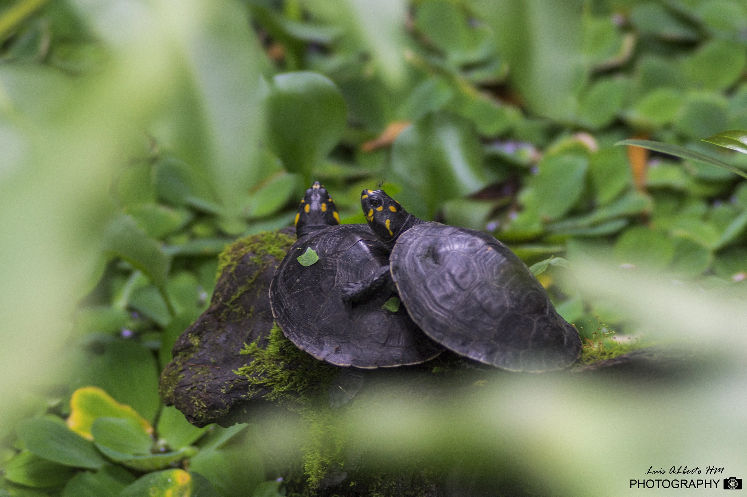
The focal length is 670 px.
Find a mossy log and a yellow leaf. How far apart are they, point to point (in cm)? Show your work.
Mossy log: at (226, 334), depth ~ 81.6 cm
Yellow leaf: at (99, 409), depth ~ 88.8 cm
Difference across the image ~ 21.3 cm
Depth difference = 88.8 - 81.6 = 7.2 cm
Total distance = sqrt(difference across the image**2 + depth difference**2) = sqrt(21.3**2 + 7.2**2) = 22.5 cm
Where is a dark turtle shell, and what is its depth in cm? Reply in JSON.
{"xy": [480, 300], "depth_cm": 67.3}
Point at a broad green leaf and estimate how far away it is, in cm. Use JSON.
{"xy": [303, 119], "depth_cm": 95.1}
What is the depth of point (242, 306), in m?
0.835
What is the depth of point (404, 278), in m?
0.687
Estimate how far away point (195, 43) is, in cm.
38.1
